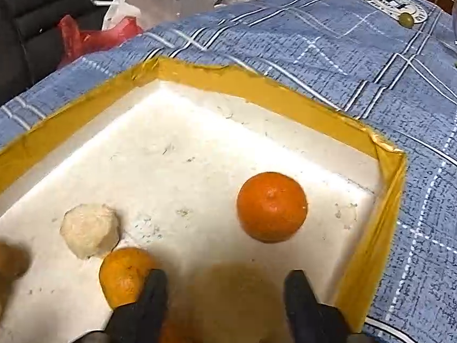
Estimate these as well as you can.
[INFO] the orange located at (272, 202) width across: 3.6 cm
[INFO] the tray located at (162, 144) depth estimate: 21.1 cm
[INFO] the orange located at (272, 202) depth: 15.6 cm
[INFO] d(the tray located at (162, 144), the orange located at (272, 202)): 9.1 cm
